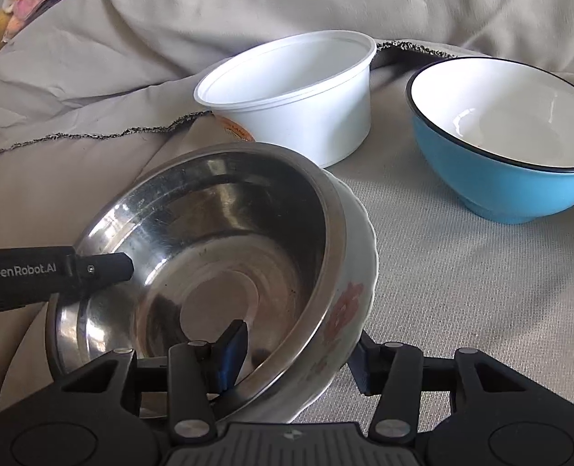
Straight-line distance, the white plastic tub at (302, 96) to the surface at (337, 333): 152 mm.
Straight-line distance, the steel bowl at (216, 260) to the white floral bowl at (352, 287): 91 mm.
Straight-line distance, the surface at (521, 235) to the surface at (122, 336): 241 mm.
